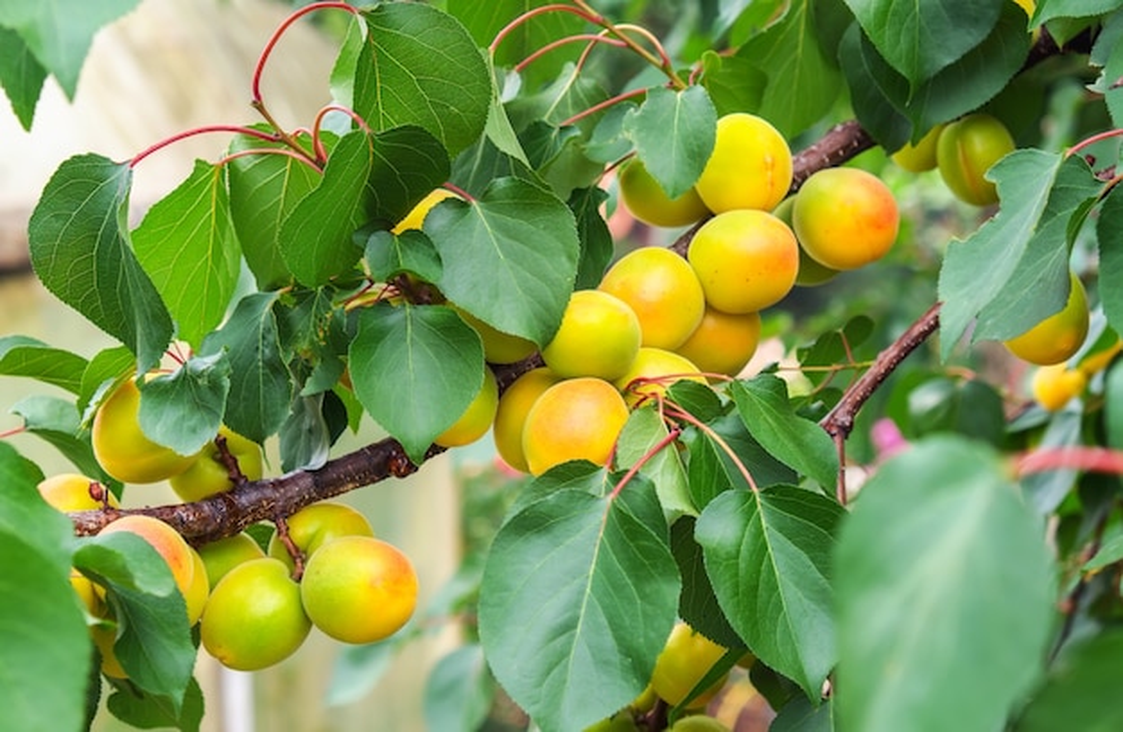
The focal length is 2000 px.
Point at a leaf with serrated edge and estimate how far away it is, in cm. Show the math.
Location: (775, 575)
Edge pixels: (752, 492), (811, 697)
Size in pixels = √((811 - 752)² + (697 - 492)²) = 213 px
True size ≈ 7.3 cm
Distance from the camera = focal length × true size / size in pixels = 2000 × 7.3 / 213 = 68.5 cm
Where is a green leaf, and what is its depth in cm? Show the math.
Location: (97, 255)
Edge pixels: (60, 165), (147, 370)
Size in pixels = √((147 - 60)² + (370 - 165)²) = 223 px
True size ≈ 7.9 cm
Distance from the camera = focal length × true size / size in pixels = 2000 × 7.9 / 223 = 70.9 cm
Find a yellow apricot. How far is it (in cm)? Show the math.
Location: (745, 261)
Edge pixels: (689, 261), (799, 259)
Size in pixels = √((799 - 689)² + (261 - 259)²) = 110 px
True size ≈ 4.5 cm
Distance from the camera = focal length × true size / size in pixels = 2000 × 4.5 / 110 = 81.8 cm
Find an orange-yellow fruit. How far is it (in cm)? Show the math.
Location: (359, 589)
Edge pixels: (300, 585), (417, 592)
Size in pixels = √((417 - 300)² + (592 - 585)²) = 117 px
True size ≈ 4.4 cm
Distance from the camera = focal length × true size / size in pixels = 2000 × 4.4 / 117 = 75.2 cm
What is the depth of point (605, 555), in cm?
68.0
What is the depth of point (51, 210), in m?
0.714
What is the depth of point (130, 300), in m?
0.706
